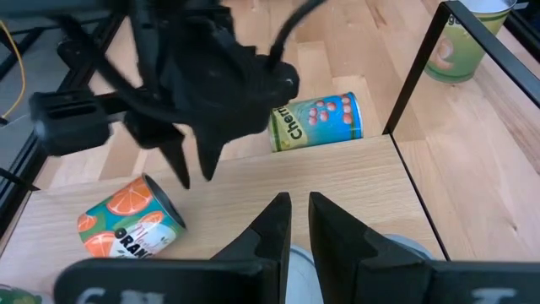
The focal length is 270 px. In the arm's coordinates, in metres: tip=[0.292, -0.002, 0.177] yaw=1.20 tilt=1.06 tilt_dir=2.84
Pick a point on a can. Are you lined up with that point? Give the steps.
Can: pixel (315, 122)
Spot straight below the gripper: (304, 269)
Error right in the image ≈ 0.022 m
Error up in the image ≈ 0.156 m
Image right, in the arm's axes = (cos(yaw), sin(yaw)) = (cos(1.20), sin(1.20)) = (0.362, 0.932)
Image up, in the arm's axes = (-sin(yaw), cos(yaw)) = (-0.932, 0.362)
Move = error right × image right + error up × image up = 0.022 × (0.362, 0.932) + 0.156 × (-0.932, 0.362) = (-0.137, 0.077) m
Goal = tip + move = (0.292, -0.002) + (-0.137, 0.077) = (0.155, 0.075) m
Distance to move = √((-0.137)² + 0.077²) = 0.157 m
Lined up (within 0.02 m)? 0.157 ≥ 0.02, so no
